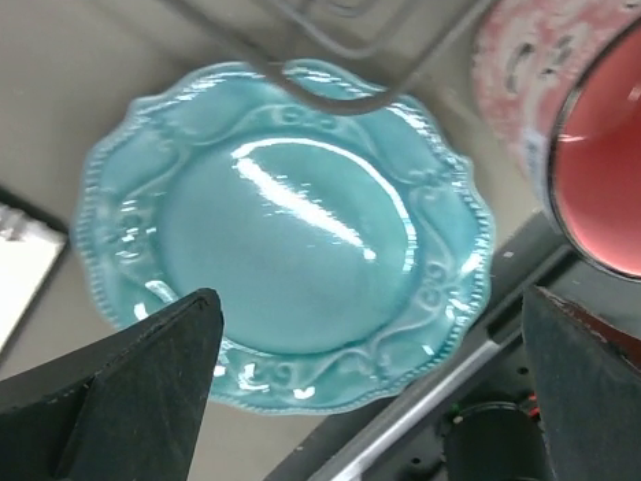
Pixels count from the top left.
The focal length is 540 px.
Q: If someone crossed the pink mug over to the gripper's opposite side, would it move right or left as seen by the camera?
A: Left
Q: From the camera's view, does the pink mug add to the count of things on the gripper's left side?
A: No
